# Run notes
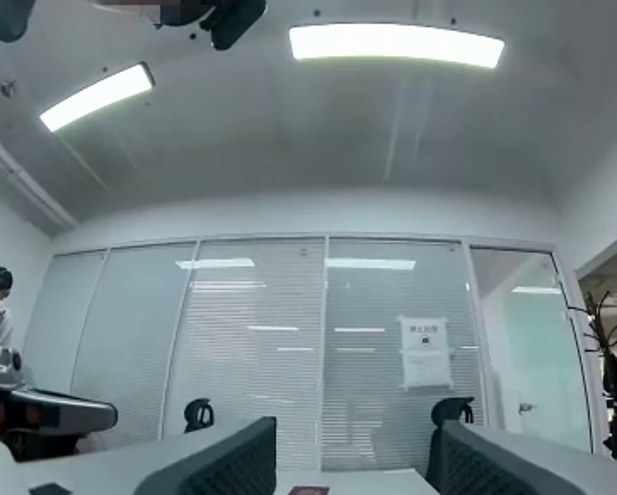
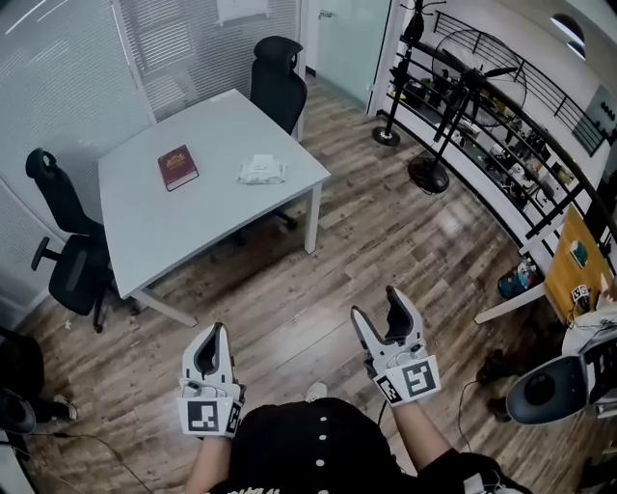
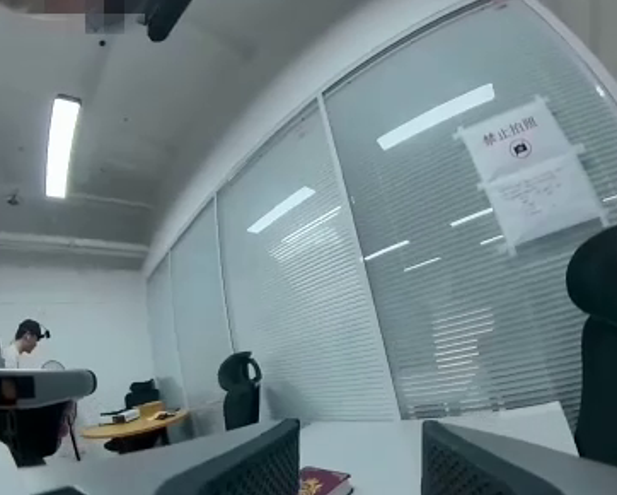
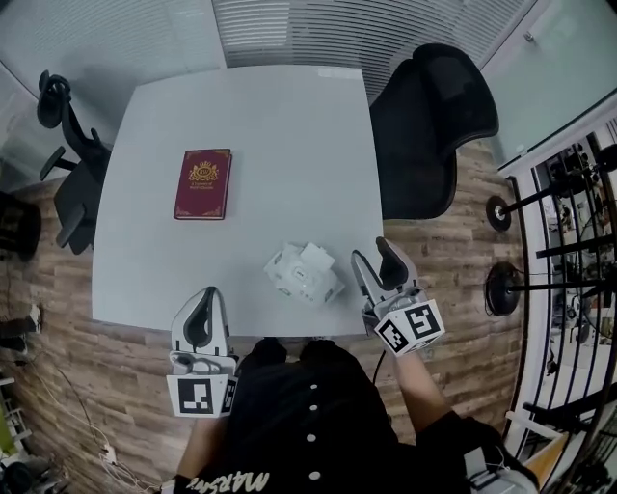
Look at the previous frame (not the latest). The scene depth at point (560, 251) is 54 centimeters.
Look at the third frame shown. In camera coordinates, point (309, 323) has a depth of 117 centimeters.
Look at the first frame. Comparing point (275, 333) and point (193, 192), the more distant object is point (193, 192).
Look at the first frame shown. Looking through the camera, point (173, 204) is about 255 centimeters away.
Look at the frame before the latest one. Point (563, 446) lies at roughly 26 centimeters from the camera.
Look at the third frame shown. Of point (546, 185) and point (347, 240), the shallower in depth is point (546, 185).
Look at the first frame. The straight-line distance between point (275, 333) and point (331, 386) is 51 centimeters.
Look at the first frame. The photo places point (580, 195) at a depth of 155 centimeters.
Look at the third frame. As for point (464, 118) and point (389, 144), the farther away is point (389, 144).
